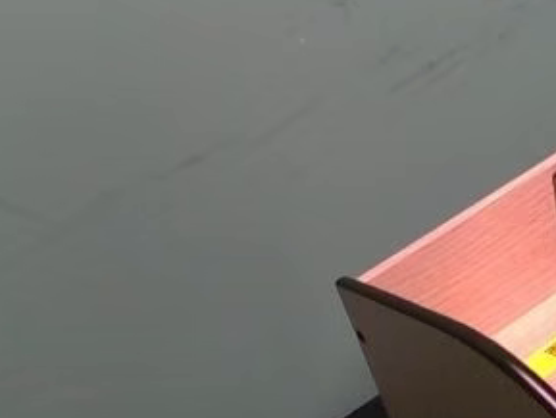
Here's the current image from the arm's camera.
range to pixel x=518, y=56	44.9 centimetres
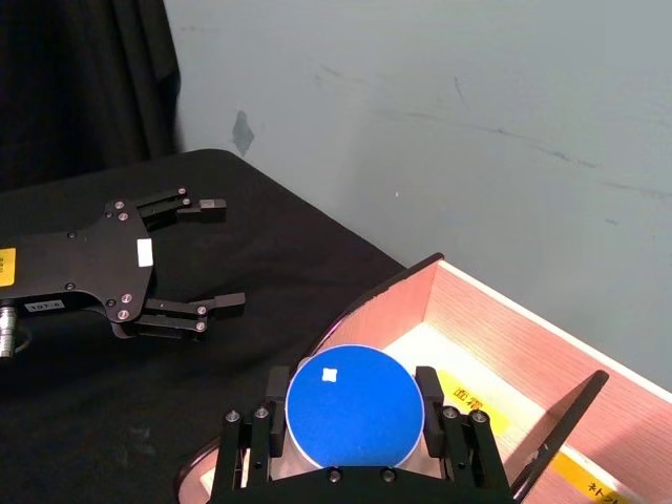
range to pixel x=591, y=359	20.6 centimetres
